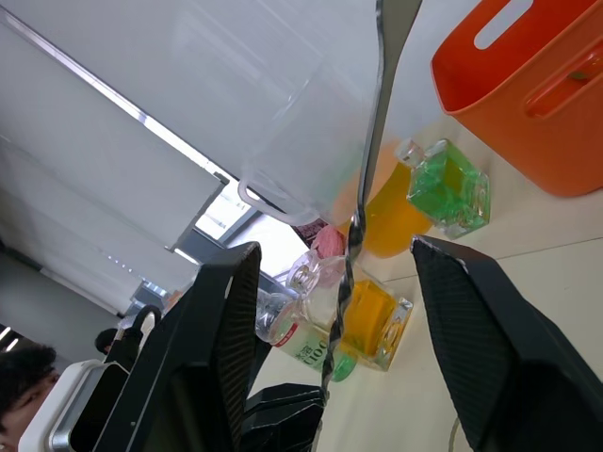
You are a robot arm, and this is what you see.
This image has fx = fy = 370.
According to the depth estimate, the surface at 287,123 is 0.500 m from the camera.
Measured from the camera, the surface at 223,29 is 0.948 m away.
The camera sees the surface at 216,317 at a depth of 0.063 m.
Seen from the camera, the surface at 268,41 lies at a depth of 0.920 m.
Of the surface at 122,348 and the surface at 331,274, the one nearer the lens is the surface at 122,348.
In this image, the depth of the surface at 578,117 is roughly 0.288 m.
